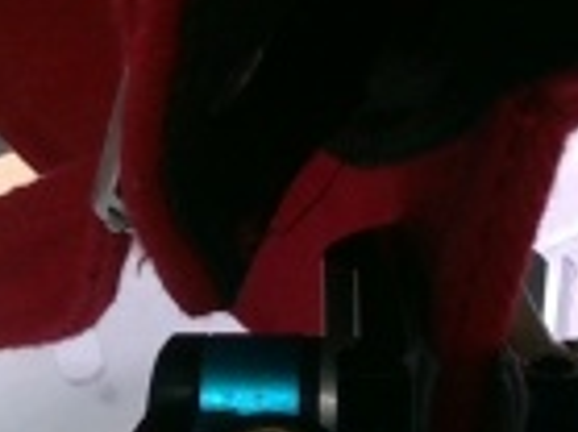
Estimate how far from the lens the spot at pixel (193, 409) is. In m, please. 0.083 meters
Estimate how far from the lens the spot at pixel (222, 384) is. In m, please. 0.085 meters
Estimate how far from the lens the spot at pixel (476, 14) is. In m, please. 0.075 meters
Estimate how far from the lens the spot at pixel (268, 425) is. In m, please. 0.074 meters
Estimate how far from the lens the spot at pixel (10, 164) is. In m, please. 0.371 meters
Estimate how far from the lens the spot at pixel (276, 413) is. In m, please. 0.083 meters
